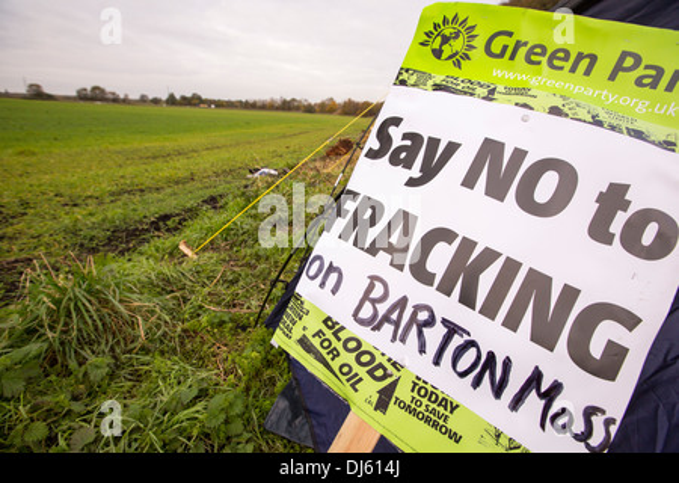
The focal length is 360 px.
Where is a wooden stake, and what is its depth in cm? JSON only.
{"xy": [355, 436], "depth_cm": 34.3}
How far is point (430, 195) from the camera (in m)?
0.357
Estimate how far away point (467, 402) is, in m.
0.309
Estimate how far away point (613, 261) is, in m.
0.290
